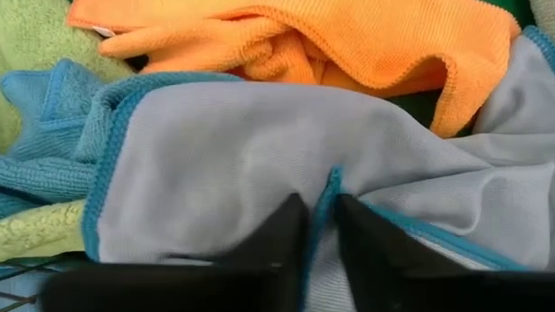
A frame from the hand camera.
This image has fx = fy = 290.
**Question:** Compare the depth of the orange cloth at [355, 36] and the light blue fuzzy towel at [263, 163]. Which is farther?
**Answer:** the orange cloth

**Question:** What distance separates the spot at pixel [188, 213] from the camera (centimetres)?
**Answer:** 9.4 centimetres

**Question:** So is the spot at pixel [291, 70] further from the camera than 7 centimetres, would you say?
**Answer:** yes

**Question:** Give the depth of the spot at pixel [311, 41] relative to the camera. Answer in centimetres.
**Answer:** 13.4 centimetres

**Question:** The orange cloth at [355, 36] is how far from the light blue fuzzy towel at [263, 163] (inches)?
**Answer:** 3.0 inches

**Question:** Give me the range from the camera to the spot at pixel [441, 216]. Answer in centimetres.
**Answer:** 9.7 centimetres

